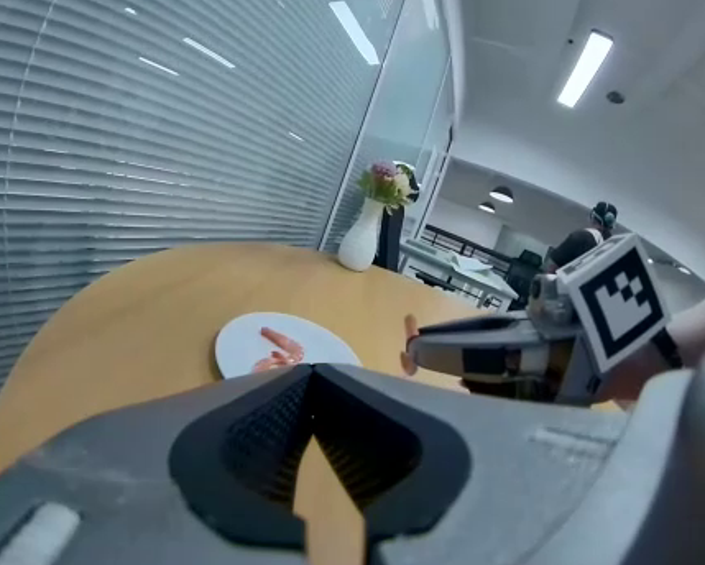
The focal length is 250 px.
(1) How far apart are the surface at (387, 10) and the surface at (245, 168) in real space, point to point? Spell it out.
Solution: eighty-five centimetres
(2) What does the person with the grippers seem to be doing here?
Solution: They seem to be using hand-held grippers to handle the pinkish food pieces on a plate.
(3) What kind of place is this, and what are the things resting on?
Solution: It looks like an office, with things resting on a light wooden table.
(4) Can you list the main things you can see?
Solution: Plate, pinkish food pieces, vase of flowers, grippers, blinds, desk
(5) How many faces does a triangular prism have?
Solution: Five faces
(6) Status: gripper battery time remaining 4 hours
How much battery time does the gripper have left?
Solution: 4 hours
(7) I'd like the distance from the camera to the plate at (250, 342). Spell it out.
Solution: twenty-four centimetres
